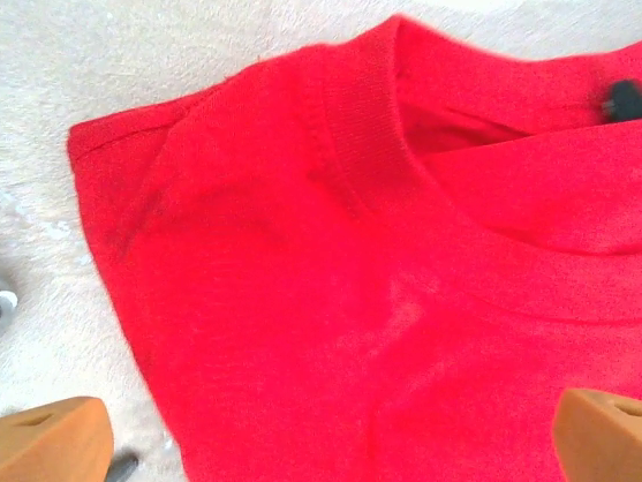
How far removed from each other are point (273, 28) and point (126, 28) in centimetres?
4.6

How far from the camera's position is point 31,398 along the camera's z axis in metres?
0.146

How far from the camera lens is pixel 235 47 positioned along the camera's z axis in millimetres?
147

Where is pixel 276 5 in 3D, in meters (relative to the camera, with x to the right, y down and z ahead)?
(-0.015, -0.077, 0.147)

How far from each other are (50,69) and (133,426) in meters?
0.119

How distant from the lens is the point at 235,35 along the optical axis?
0.480 feet

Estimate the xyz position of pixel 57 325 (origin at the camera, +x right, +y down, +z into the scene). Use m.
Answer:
(-0.086, 0.028, 0.146)

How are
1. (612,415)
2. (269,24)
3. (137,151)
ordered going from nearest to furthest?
(612,415) → (137,151) → (269,24)

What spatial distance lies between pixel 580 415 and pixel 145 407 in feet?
0.428

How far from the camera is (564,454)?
0.090 meters

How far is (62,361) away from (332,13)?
146 mm

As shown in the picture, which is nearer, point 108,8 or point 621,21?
point 108,8

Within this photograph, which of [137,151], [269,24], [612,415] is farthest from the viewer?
[269,24]

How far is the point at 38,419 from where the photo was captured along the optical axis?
0.264 ft

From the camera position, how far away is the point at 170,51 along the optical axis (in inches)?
5.67

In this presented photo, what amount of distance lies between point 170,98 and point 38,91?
40 millimetres

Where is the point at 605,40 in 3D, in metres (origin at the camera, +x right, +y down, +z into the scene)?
(0.104, -0.073, 0.163)

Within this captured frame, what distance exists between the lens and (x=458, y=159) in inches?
5.14

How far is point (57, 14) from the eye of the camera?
0.139 metres

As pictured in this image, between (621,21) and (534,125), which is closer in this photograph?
(534,125)

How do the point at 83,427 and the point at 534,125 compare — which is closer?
the point at 83,427

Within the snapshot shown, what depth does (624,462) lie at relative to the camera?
72 millimetres
